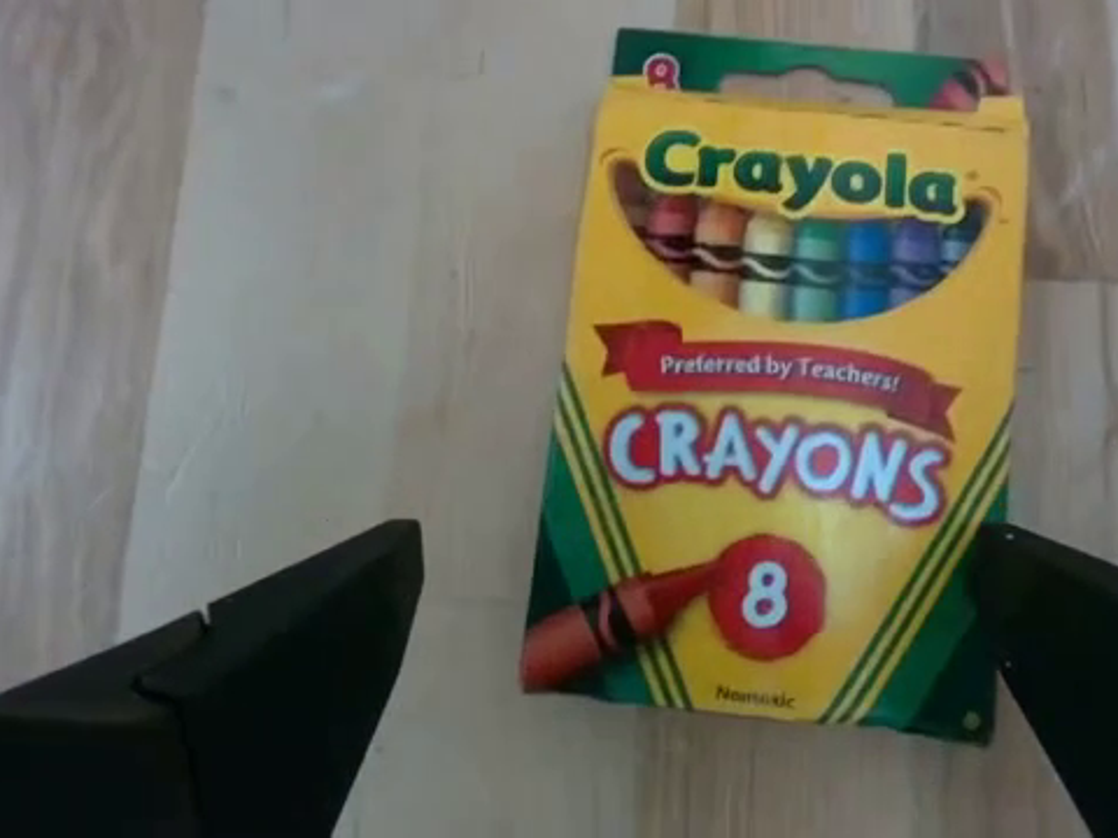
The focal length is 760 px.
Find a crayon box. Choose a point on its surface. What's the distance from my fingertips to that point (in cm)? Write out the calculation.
Where the fingertips would meet: pixel (701, 552), depth ≈ 10.9 cm
Crayon box: pixel (779, 473), depth ≈ 11.2 cm
Forward = object depth - fingertip depth = 11.2 - 10.9 = 0.3 cm
Right of the fingertips ≈ 1.2 cm
Down from the fingertips ≈ -1.1 cm
Total distance = √(forward² + right² + down²) = √(0.3² + 1.2² + (-1.1)²) = 1.7 cm
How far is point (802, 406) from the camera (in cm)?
11.3
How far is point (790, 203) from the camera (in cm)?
11.9
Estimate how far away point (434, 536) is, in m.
0.125
